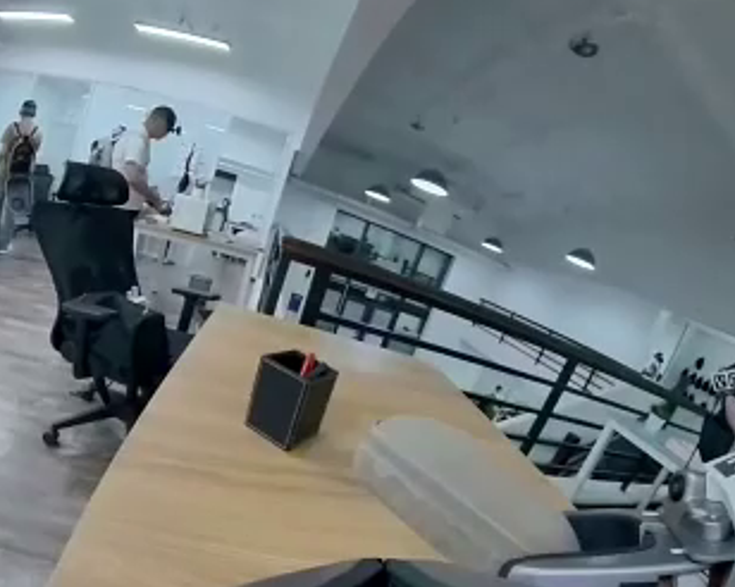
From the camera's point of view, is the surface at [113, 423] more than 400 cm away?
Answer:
No
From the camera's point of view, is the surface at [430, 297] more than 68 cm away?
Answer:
Yes
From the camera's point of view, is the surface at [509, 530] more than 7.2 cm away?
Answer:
Yes
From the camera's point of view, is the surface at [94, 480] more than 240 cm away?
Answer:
No
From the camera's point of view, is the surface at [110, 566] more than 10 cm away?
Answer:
Yes
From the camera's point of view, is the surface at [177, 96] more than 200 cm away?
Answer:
Yes
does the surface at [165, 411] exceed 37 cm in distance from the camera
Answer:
Yes
